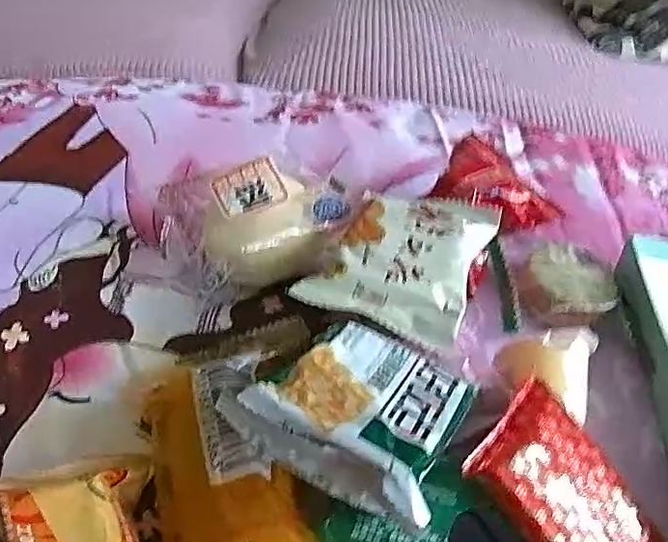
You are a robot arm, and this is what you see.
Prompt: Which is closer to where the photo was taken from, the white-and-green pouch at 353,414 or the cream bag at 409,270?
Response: white-and-green pouch

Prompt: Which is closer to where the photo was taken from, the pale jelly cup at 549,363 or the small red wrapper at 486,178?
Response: pale jelly cup

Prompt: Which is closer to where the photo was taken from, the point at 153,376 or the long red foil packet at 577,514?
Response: long red foil packet at 577,514

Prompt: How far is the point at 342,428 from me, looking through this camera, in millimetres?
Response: 161

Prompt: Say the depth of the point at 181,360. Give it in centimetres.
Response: 23.0

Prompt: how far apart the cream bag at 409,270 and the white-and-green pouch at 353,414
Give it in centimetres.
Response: 8.1

